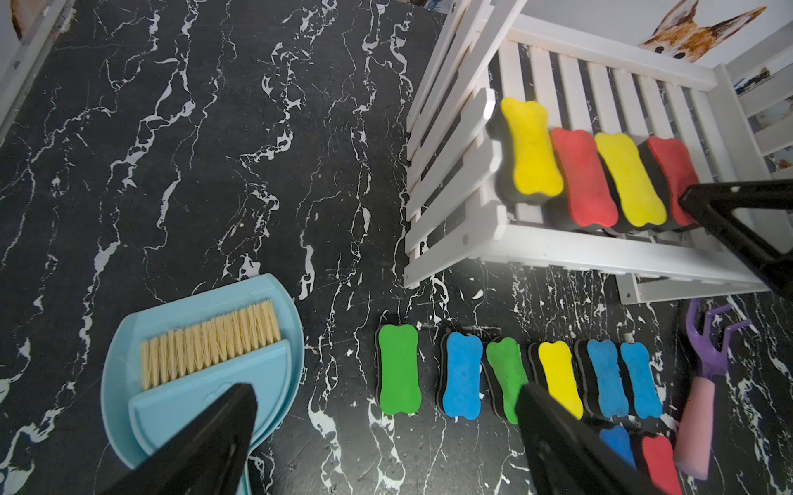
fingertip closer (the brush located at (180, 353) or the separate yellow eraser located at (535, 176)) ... The separate yellow eraser
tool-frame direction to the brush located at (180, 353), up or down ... Down
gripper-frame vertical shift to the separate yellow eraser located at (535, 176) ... 4.2 cm up
